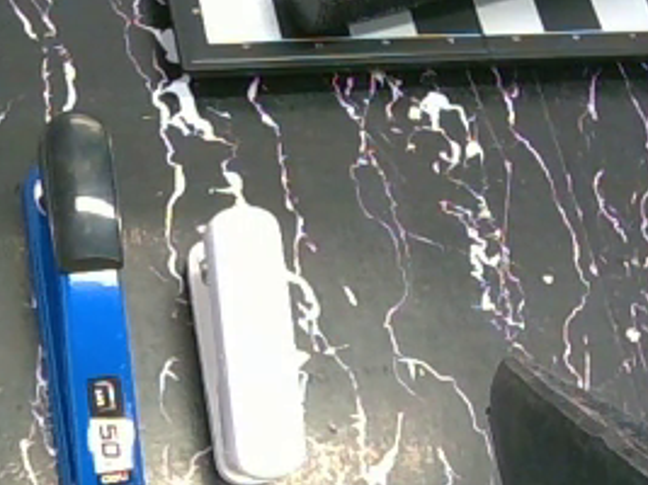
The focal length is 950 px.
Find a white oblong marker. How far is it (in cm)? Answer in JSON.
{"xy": [248, 343], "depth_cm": 36.2}
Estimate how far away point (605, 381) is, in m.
0.442
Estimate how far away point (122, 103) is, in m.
0.441
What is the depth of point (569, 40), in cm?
48.9
